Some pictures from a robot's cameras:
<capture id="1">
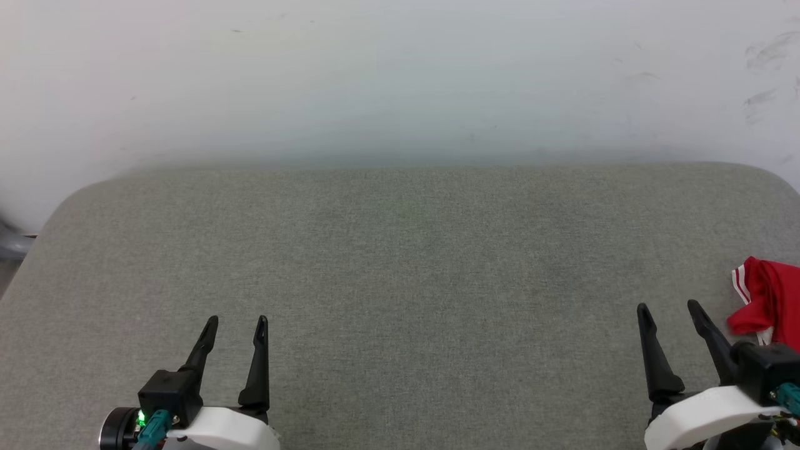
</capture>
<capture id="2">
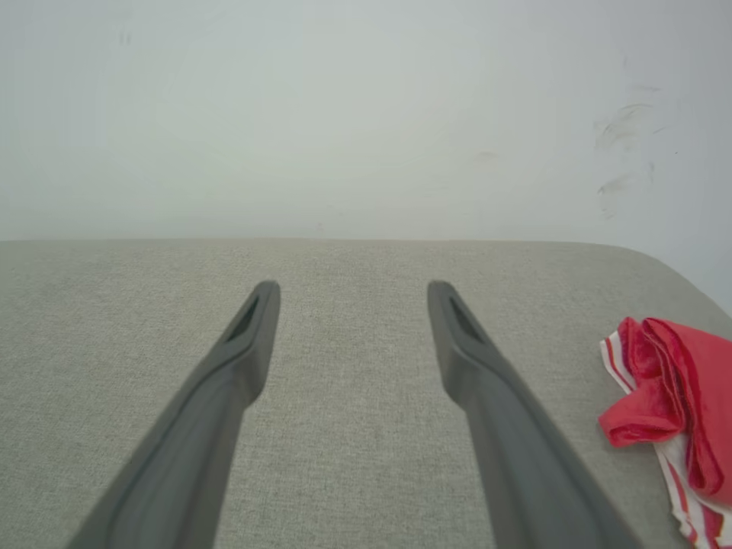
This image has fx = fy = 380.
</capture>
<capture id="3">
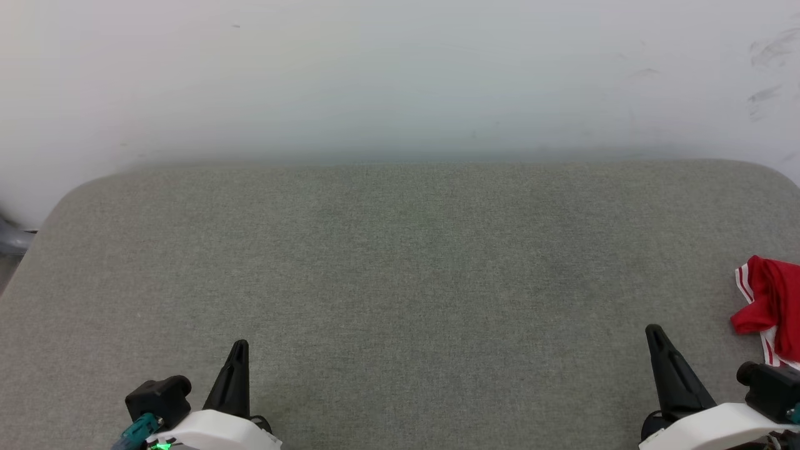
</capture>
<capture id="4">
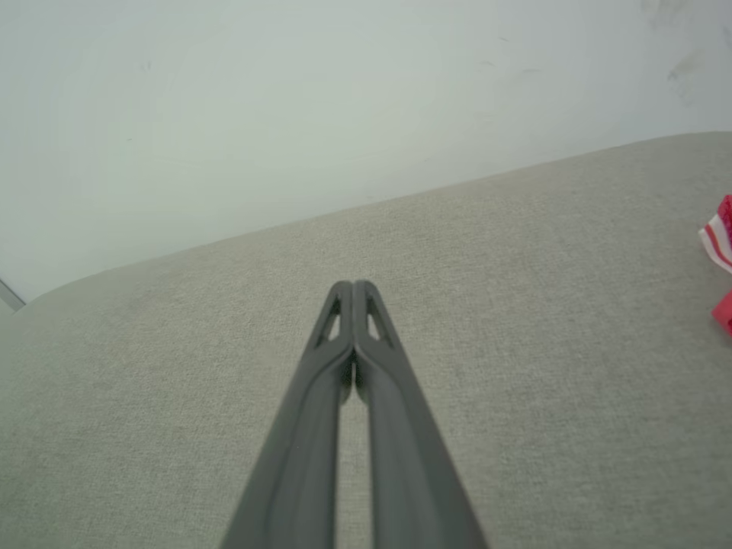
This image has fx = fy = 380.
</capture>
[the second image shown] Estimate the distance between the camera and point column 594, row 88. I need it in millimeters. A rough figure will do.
521
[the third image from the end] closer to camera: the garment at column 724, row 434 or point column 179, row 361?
garment at column 724, row 434
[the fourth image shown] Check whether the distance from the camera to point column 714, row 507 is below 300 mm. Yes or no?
yes
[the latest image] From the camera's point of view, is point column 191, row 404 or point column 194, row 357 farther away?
point column 194, row 357
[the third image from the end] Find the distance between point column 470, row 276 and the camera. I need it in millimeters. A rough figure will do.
407
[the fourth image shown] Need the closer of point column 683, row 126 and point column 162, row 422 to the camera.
point column 162, row 422
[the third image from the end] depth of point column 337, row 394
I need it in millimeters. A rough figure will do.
271
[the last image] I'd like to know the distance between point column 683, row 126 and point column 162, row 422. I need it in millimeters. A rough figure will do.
746
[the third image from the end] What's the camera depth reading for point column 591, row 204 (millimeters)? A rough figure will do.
606
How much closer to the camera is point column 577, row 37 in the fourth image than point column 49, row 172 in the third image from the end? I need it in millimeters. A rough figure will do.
156
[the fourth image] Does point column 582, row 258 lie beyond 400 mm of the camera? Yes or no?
no
